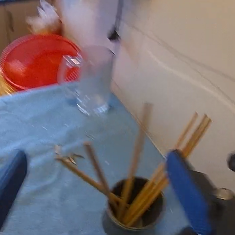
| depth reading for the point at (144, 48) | 22.6 inches. |
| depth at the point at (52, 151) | 16.1 inches. |
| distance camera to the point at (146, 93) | 25.0 inches. |
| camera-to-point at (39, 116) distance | 18.5 inches. |
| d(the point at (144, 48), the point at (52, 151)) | 15.2 inches. |
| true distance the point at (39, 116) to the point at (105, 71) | 7.6 inches. |
